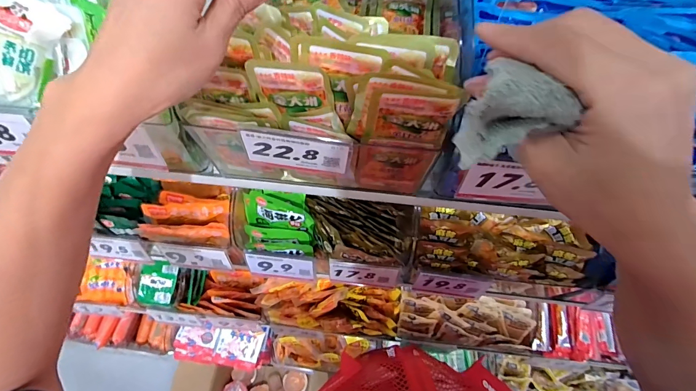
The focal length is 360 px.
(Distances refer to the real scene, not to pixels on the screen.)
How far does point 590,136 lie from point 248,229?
1.423ft

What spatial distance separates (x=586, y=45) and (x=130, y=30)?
0.761 feet

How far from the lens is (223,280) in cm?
65.4

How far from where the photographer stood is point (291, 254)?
503mm

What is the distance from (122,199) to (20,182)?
12.94 inches

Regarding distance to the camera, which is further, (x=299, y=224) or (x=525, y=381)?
(x=525, y=381)

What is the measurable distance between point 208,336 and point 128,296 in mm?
227

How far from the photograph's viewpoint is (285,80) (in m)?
0.284

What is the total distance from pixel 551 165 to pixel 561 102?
0.111 ft

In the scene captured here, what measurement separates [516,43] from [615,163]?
2.94 inches

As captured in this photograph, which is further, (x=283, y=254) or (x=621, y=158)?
(x=283, y=254)

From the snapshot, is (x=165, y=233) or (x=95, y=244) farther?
(x=95, y=244)

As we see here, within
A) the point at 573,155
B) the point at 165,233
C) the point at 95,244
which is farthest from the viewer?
the point at 95,244

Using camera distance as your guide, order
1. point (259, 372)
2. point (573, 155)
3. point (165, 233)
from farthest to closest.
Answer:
point (259, 372), point (165, 233), point (573, 155)

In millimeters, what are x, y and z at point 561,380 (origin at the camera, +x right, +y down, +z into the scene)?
(477, 414, 806)

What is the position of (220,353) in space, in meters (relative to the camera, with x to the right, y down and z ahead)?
(-0.285, 0.352, 0.803)

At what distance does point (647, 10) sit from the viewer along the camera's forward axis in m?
0.326

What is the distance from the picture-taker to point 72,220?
223 millimetres

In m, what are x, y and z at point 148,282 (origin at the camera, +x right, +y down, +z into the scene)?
(-0.369, 0.161, 0.666)

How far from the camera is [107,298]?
2.259 ft

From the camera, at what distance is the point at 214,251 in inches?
20.17

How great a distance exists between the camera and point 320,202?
0.518 meters

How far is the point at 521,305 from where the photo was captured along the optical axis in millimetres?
653
